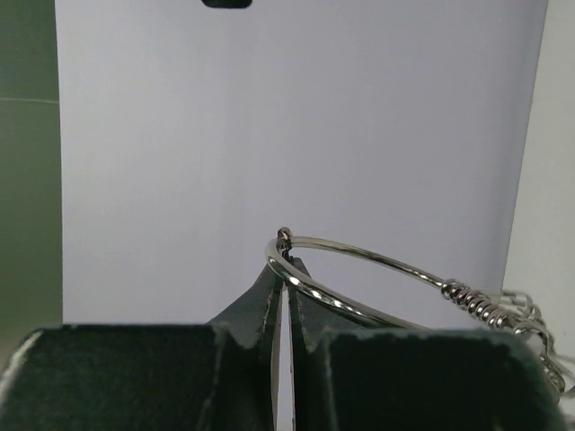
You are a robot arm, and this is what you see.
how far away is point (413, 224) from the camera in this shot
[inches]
Looks like 27.3 in.
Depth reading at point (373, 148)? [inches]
Point (373, 148) sits about 26.8 in away.
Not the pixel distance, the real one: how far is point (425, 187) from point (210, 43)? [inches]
Approximately 19.7 in.
